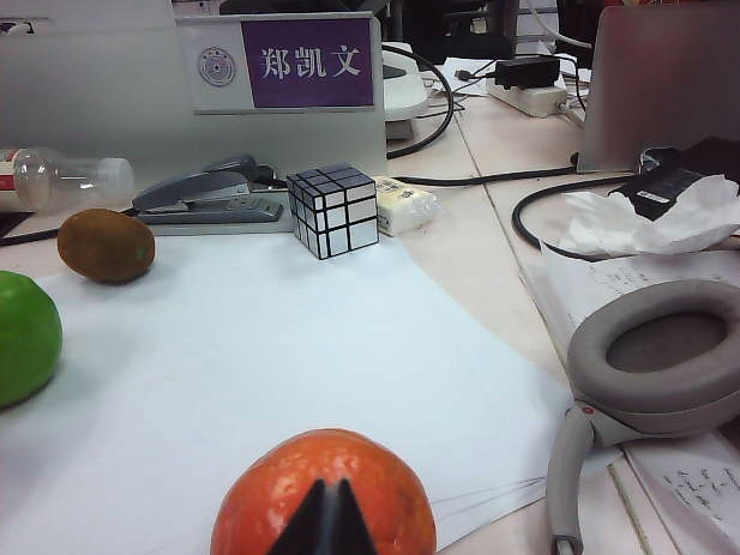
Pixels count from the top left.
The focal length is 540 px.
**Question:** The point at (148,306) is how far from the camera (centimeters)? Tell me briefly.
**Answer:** 41.0 cm from the camera.

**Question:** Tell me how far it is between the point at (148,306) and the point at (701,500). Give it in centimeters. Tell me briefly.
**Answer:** Roughly 36.4 cm.

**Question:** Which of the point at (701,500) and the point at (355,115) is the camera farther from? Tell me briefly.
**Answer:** the point at (355,115)

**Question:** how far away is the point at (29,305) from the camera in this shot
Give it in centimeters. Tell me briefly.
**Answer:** It's 31.4 cm away.

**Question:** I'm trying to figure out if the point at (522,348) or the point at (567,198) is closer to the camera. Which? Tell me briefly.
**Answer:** Should be the point at (522,348).

